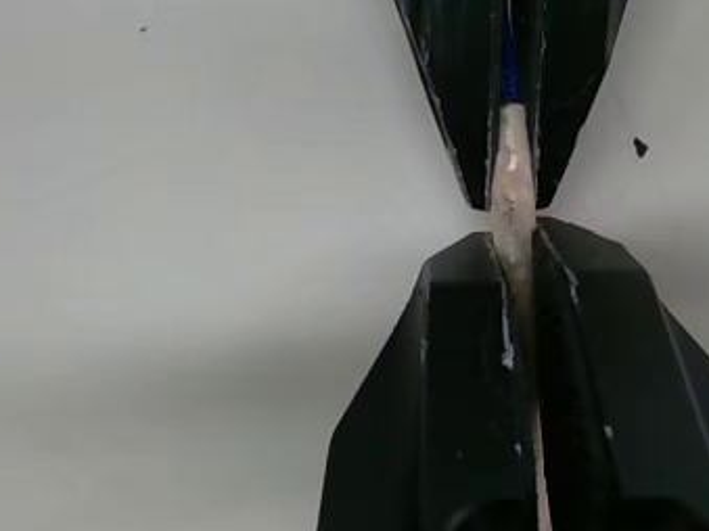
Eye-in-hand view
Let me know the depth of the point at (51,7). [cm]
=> approximately 12 cm
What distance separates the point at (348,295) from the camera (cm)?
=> approximately 11 cm
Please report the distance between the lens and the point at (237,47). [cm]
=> approximately 12 cm
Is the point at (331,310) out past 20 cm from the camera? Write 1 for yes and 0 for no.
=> 0
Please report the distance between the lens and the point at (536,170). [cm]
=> approximately 9 cm
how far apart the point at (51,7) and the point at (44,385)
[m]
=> approximately 0.05 m
